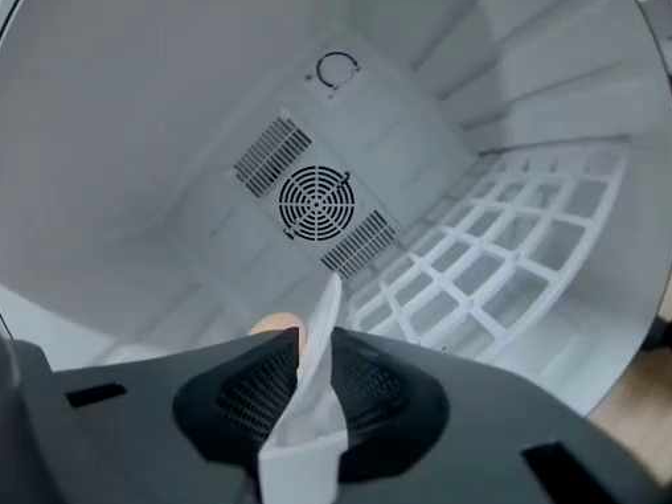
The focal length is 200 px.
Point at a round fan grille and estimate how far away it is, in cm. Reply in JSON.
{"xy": [315, 204], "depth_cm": 21.4}
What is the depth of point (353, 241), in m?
0.22
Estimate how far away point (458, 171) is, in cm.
19.6
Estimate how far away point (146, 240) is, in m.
0.20
